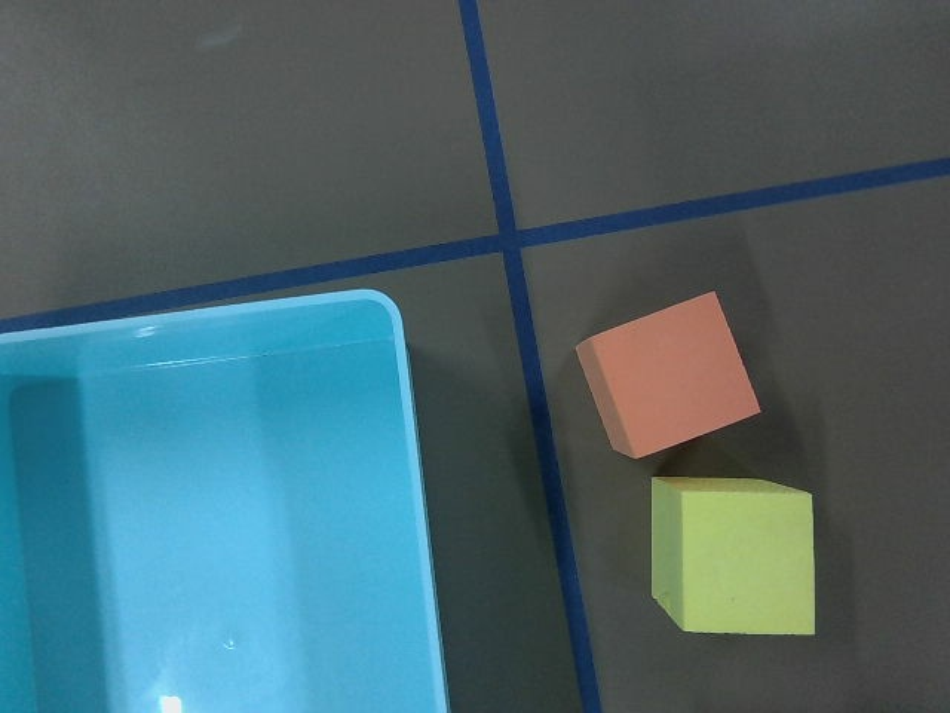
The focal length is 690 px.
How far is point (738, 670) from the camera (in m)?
0.371
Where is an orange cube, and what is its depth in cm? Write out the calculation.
Position in the image: (664, 372)
Endpoints: (597, 404), (736, 351)
Apparent span = sqrt((736 - 597)^2 + (404 - 351)^2) = 149 px
Physical span ≈ 7.1 cm
Depth = focal length * physical span / apparent span = 690 * 7.1 / 149 = 32.9 cm
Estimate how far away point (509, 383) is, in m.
0.380
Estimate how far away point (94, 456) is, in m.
0.379
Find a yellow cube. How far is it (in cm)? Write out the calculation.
Position in the image: (734, 545)
Endpoints: (652, 555), (812, 555)
Apparent span = 812 - 652 = 160 px
Physical span ≈ 7.8 cm
Depth = focal length * physical span / apparent span = 690 * 7.8 / 160 = 33.6 cm
